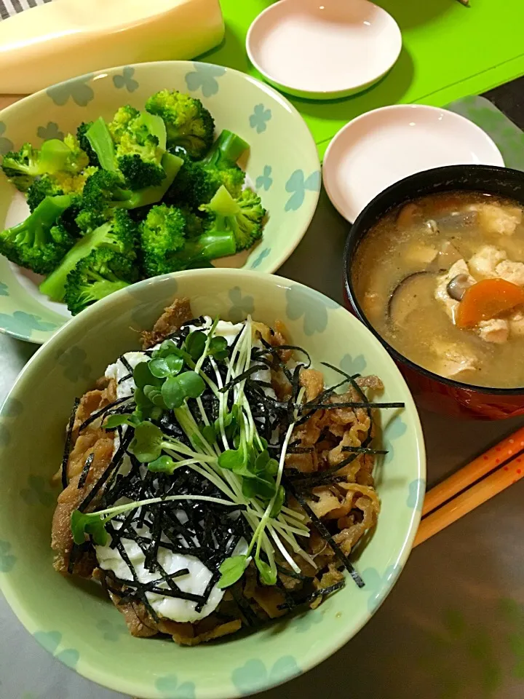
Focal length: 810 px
> Please, the length of the small white dish at [398, 151]? Roughly is fine.
4 inches.
> What does the steamed broccoli at [118, 195] measure lengthwise? Roughly is fine.
2 inches.
> From this vantage point, how far off is the steamed broccoli at [118, 195]? Roughly is fine.
16 inches.
> Depth of the small white dish at [398, 151] from the viewer? Roughly is fine.
18 inches.
> What's the as-the-crow-flies distance from the shiitake mushroom slice at [410, 296] to the steamed broccoli at [118, 195]? Roughly is fine.
6 inches.
